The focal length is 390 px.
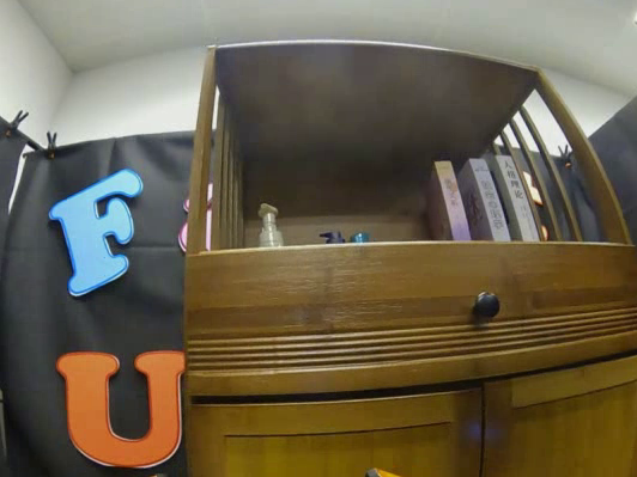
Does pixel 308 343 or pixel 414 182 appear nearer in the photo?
pixel 308 343

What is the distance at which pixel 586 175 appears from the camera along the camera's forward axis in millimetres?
461

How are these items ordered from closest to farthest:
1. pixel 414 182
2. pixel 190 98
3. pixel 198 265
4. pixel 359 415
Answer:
pixel 359 415
pixel 198 265
pixel 414 182
pixel 190 98

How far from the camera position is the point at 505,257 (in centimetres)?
34.4

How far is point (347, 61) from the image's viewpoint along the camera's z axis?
1.876ft

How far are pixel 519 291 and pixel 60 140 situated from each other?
4.010 ft

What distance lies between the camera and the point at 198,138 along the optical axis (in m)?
0.415

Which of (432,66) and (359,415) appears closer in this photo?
(359,415)

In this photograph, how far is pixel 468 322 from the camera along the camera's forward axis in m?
0.316

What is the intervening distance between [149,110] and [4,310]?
44.85 inches

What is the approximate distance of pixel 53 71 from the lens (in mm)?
1370

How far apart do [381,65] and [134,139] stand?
0.691 meters

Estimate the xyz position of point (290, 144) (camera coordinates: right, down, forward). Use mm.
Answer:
(-51, -212, 731)

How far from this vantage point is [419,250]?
34.2 cm

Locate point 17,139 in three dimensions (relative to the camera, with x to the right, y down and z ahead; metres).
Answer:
(-0.754, -0.346, 0.743)

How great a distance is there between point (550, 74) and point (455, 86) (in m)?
2.078

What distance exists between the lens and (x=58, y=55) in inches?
55.32
